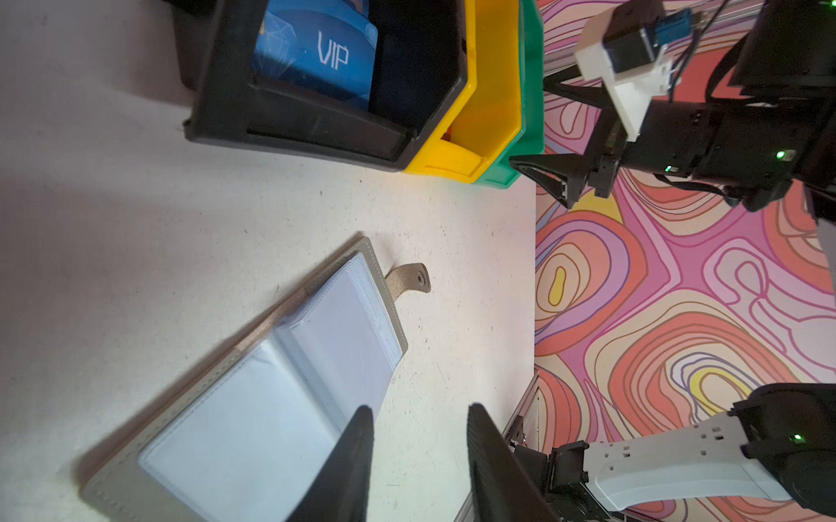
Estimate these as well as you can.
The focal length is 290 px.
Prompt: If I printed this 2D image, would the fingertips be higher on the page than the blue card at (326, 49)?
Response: No.

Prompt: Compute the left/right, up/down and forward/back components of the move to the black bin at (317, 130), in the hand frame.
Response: Left: 0.044 m, up: 0.077 m and forward: 0.078 m.

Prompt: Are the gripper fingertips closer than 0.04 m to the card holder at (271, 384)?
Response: No.

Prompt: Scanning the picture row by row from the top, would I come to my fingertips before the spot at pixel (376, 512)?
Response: Yes.

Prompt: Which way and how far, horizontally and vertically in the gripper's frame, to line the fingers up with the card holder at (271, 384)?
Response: Left: 0.072 m and down: 0.029 m.

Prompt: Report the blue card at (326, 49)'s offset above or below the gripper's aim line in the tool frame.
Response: Up: 0.110 m.

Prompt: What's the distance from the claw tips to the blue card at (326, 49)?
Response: 0.170 m.

